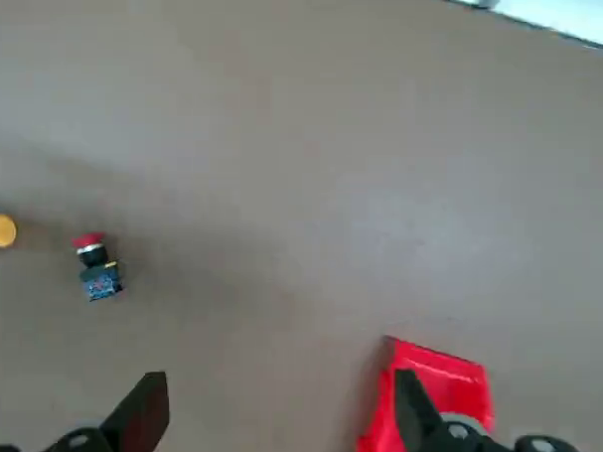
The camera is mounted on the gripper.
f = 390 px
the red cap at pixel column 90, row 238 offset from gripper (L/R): left 10 inches
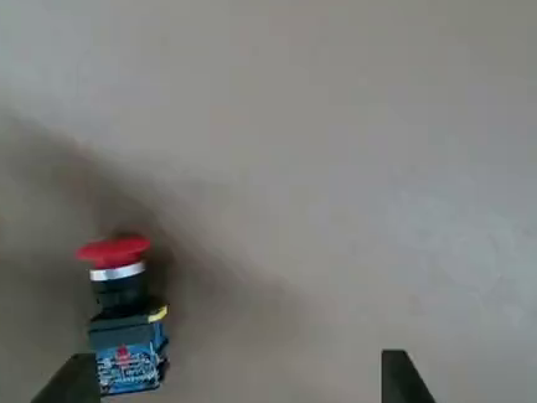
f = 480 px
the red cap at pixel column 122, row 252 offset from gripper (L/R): left 3 inches
